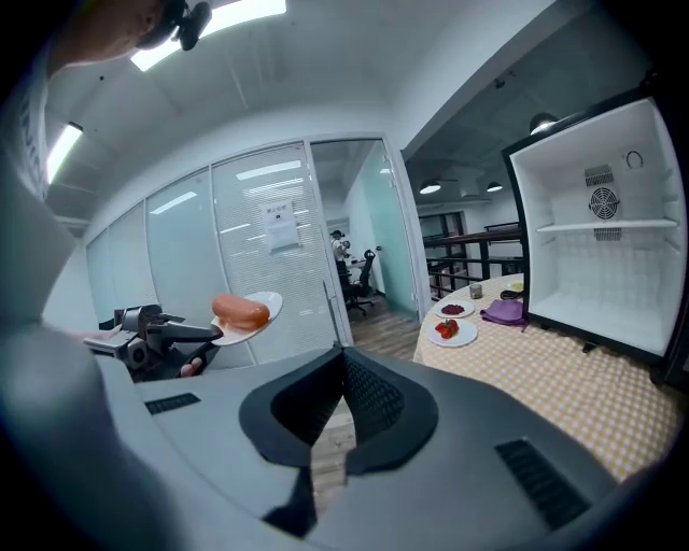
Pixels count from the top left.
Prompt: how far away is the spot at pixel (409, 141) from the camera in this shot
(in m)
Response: 1.369 meters

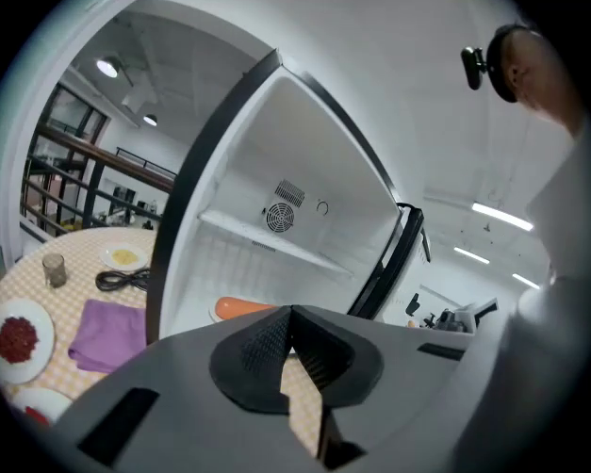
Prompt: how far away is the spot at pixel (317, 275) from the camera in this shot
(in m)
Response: 0.443 meters

